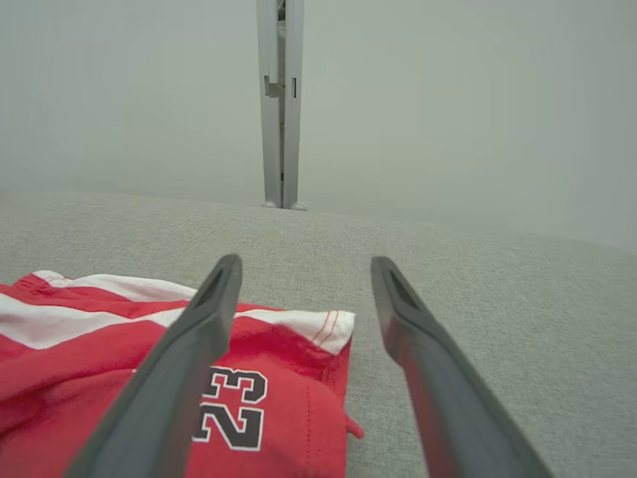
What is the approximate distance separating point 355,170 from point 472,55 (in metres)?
0.286

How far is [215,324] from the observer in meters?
0.080

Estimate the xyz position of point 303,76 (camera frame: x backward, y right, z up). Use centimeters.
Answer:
(-61.8, -2.8, 30.8)

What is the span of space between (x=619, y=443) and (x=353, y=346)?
168mm

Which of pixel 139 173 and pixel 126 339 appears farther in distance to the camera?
pixel 139 173

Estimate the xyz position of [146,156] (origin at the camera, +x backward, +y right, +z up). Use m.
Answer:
(-0.716, -0.392, 0.189)

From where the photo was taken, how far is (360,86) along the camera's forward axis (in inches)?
24.40

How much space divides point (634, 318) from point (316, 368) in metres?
0.301

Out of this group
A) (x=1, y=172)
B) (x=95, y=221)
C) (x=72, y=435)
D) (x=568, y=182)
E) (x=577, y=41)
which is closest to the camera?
(x=72, y=435)

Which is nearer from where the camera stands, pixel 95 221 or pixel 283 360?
pixel 283 360

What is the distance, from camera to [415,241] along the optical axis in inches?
15.08

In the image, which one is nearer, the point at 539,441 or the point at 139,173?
the point at 539,441

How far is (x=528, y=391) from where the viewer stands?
224 millimetres

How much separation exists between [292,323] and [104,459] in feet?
0.474

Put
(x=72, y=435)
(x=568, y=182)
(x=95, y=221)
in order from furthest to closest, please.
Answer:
(x=568, y=182) > (x=95, y=221) > (x=72, y=435)

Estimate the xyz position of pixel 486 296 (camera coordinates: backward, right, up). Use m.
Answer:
(-0.304, 0.150, -0.052)

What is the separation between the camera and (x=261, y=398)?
152 mm

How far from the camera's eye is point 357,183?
71.8cm

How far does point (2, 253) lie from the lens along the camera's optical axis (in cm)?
30.6

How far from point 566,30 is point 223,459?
758 mm

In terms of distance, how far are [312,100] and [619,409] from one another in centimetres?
60.6

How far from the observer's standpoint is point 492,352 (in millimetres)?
249

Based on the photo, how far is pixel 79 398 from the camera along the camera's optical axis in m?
0.147
